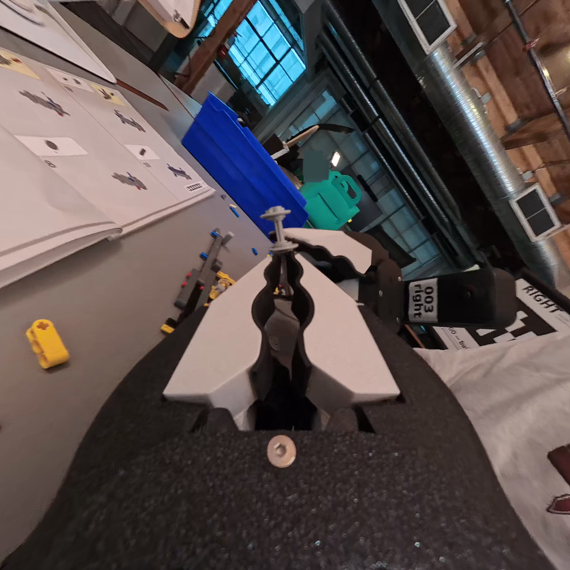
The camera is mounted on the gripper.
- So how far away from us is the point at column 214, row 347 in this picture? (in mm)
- That's 78 mm.
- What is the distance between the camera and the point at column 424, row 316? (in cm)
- About 21.6 cm.
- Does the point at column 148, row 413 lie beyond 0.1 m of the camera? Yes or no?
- No.
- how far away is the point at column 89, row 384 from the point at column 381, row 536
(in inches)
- 5.7 in or so.
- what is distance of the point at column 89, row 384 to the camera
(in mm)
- 124 mm, roughly.
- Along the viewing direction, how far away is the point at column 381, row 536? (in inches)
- 1.6 in from the camera.
